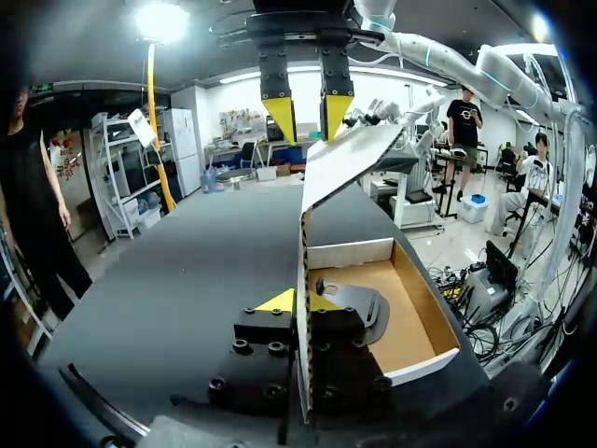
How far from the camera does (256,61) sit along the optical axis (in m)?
3.463

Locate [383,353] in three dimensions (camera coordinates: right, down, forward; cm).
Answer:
(8.4, 13.4, 15.1)

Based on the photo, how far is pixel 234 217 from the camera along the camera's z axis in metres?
0.488

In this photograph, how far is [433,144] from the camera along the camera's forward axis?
1428 millimetres

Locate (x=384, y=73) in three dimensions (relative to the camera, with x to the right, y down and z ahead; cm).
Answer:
(214.1, -369.6, 362.7)

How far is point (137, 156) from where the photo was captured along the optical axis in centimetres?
228.1

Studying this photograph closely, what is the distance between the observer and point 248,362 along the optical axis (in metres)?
0.056

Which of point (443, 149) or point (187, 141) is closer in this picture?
point (443, 149)

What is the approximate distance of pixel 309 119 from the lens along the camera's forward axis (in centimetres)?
430.8

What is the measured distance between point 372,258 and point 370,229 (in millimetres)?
110

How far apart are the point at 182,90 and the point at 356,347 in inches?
220.95

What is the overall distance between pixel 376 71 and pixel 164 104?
5.266 meters

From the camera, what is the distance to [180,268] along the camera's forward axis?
30.8 cm

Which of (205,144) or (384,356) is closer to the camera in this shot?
(384,356)

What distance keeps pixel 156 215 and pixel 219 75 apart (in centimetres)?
367.6

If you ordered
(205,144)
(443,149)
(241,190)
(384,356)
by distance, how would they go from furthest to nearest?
1. (205,144)
2. (443,149)
3. (241,190)
4. (384,356)

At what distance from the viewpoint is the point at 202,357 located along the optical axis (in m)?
0.156

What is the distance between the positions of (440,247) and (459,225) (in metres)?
0.641

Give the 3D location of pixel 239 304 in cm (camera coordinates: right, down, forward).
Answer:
(-8.0, 11.2, 23.3)

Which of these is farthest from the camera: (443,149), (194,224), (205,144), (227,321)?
(205,144)

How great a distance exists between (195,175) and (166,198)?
3.587 metres

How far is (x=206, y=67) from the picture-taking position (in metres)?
3.132

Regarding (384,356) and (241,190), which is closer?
(384,356)
